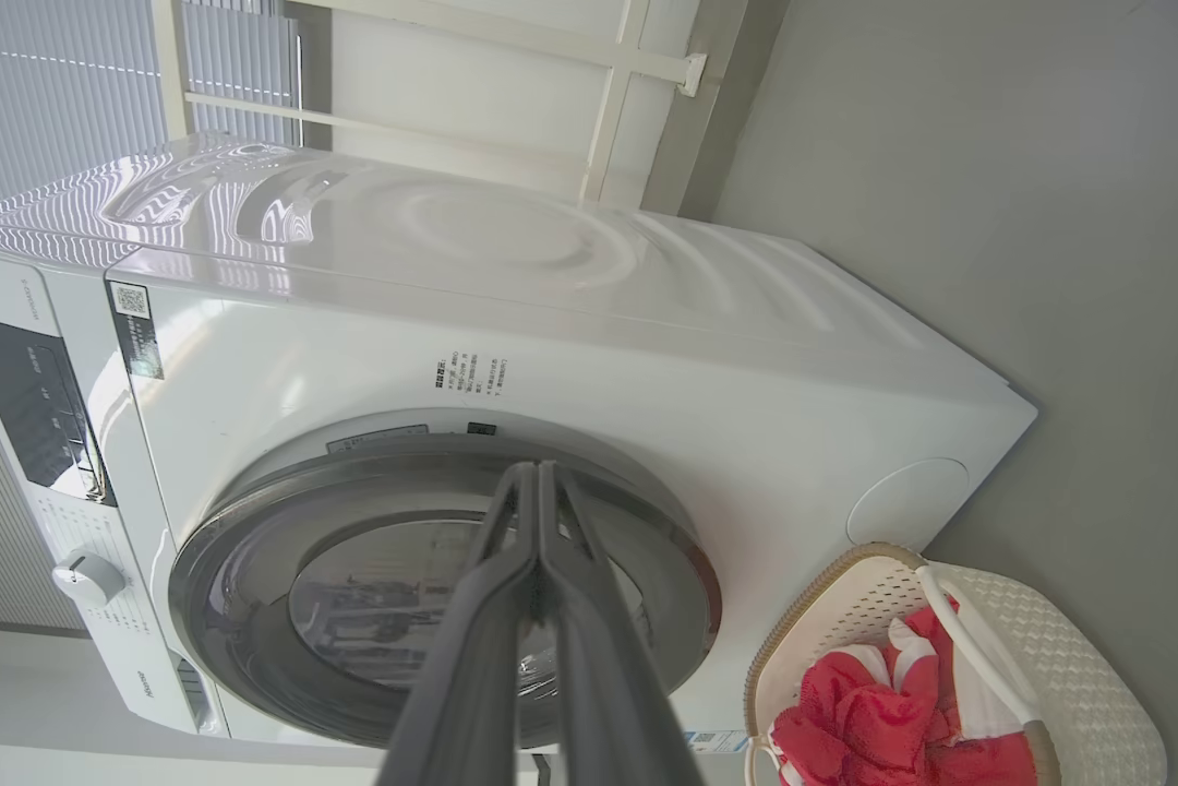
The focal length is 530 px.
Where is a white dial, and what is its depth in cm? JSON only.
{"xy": [87, 576], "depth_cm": 48.2}
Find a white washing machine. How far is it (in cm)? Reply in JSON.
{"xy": [281, 331], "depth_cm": 36.3}
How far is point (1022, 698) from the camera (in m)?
0.287
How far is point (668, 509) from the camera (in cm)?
41.7
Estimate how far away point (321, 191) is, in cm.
55.2
